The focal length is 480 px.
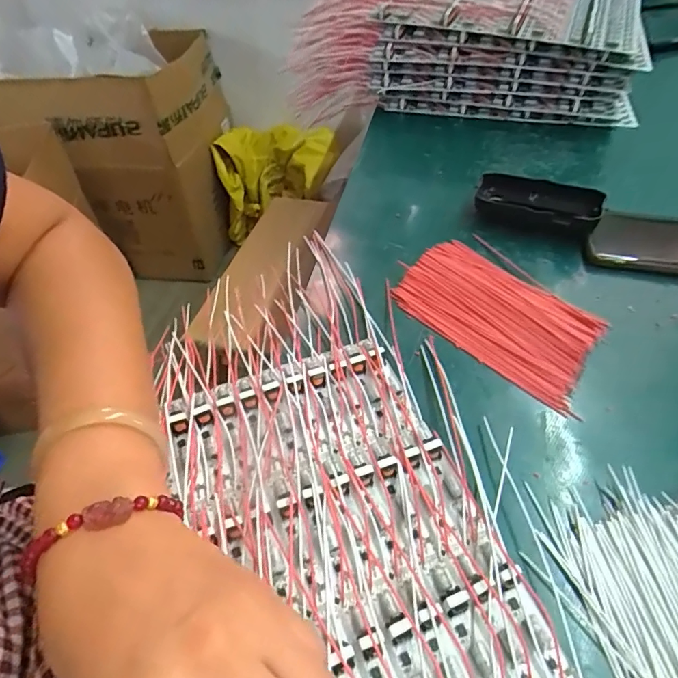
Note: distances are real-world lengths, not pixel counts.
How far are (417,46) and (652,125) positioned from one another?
19.55 inches

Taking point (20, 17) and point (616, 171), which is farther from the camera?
point (20, 17)

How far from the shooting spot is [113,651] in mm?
156

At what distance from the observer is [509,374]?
33.2 centimetres

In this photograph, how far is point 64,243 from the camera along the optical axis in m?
0.304

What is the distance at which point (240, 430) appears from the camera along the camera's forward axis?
29.5 centimetres

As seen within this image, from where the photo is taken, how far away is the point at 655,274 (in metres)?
0.392

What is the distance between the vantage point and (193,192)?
132.2 cm

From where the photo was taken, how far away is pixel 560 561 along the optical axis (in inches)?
9.94

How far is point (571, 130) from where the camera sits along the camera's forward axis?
561 mm

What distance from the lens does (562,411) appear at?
1.027 ft

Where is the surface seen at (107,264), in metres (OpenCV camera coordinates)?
(-0.154, -0.049, 0.322)

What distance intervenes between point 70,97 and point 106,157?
0.144m

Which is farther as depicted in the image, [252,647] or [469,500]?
[469,500]

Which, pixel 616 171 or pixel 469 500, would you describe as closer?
pixel 469 500

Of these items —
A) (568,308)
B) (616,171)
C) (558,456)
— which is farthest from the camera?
(616,171)

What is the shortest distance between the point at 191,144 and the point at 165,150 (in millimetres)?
115

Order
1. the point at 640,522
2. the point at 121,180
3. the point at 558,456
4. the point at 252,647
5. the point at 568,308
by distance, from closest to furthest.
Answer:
the point at 252,647 < the point at 640,522 < the point at 558,456 < the point at 568,308 < the point at 121,180

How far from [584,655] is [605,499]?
0.267 ft

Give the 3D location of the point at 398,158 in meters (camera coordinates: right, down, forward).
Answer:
(0.082, -0.252, 0.675)

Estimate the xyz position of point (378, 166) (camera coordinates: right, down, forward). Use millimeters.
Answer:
(59, -258, 725)

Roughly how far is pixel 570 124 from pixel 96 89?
1.042m

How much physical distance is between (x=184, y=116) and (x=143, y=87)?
12.5 cm
